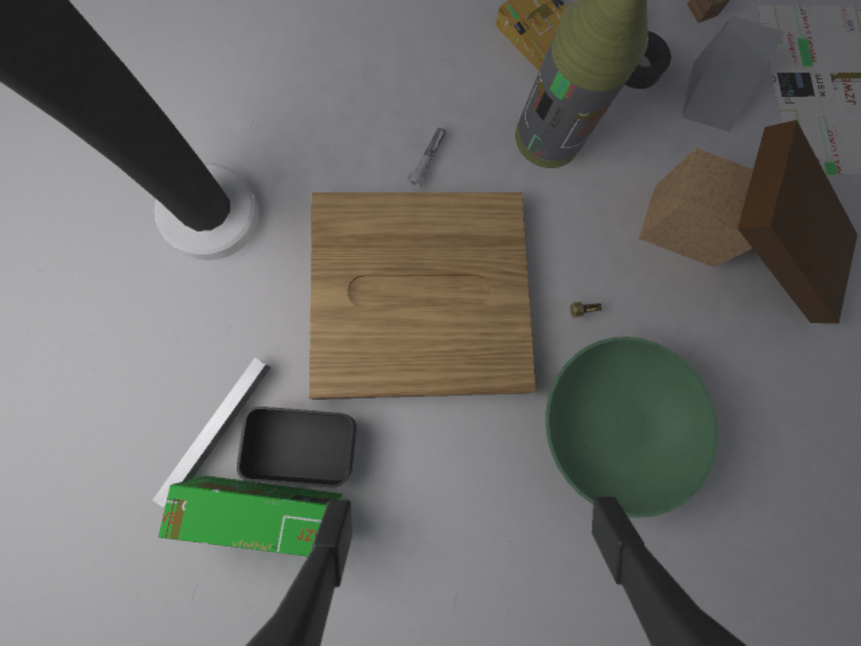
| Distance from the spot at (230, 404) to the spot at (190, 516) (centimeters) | 10 |
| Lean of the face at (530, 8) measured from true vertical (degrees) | 77 |
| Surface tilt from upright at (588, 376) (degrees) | 50 |
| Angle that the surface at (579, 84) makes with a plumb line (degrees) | 0 |
